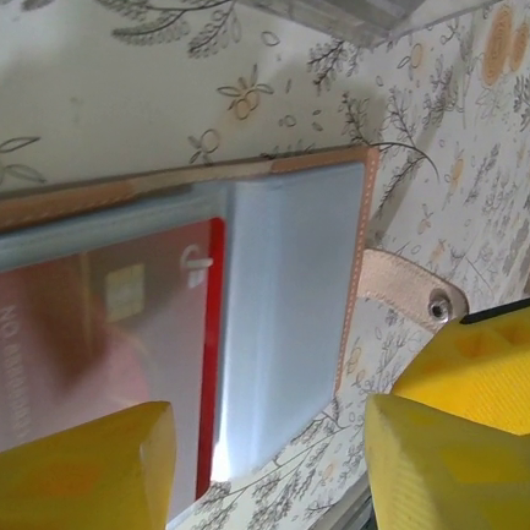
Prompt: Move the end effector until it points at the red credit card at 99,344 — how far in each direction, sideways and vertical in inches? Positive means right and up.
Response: (-1.3, 0.6)

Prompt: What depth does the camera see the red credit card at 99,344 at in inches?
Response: 3.6

